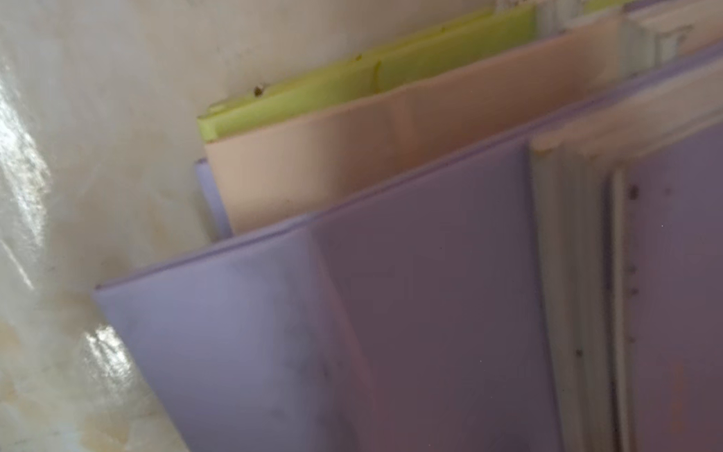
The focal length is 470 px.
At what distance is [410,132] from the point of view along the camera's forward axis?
0.090 m

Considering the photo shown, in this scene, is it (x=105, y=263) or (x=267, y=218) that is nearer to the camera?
(x=267, y=218)

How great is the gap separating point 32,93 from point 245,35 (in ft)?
0.165

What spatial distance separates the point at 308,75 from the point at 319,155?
0.035 m

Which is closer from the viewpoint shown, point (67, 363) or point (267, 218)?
point (267, 218)

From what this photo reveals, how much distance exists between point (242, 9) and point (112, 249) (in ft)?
0.214

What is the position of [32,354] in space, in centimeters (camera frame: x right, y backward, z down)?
(-8.8, -11.4, 3.2)

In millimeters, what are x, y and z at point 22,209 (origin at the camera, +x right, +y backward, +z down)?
(-82, -104, -4)

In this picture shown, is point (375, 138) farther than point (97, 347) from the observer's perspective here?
No

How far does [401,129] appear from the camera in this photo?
0.293 feet

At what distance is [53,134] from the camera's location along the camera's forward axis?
10.2 centimetres

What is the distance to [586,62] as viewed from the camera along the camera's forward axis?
98 mm

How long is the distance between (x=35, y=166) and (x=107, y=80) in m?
0.026

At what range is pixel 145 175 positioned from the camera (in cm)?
11.2

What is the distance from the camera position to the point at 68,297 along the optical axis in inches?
4.46

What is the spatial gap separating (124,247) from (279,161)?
5.8 centimetres

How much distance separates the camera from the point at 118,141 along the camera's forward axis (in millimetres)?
107

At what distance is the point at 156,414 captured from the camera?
5.19 inches

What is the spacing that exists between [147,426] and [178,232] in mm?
58

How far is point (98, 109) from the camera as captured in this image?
0.104m

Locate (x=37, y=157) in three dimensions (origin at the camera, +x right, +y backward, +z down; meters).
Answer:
(-0.077, -0.102, -0.015)
